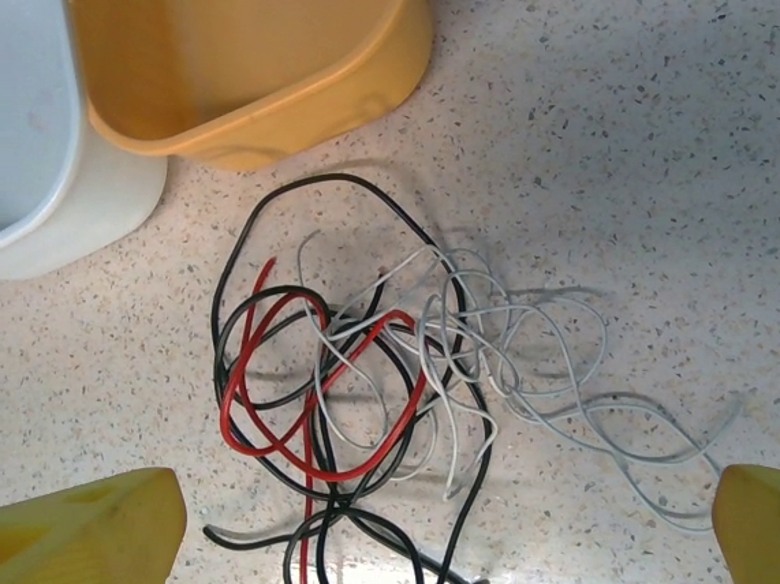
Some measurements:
- Is the orange bin near [223, 66] left or right of the gripper, and by how much (mm)?
- left 121mm
- Looking down the gripper's axis, how far ahead of the tips is the orange bin near [223, 66] (mm)?
- about 249mm
- how about the orange bin near [223, 66], up or down from the gripper axis in the gripper cam?
- up
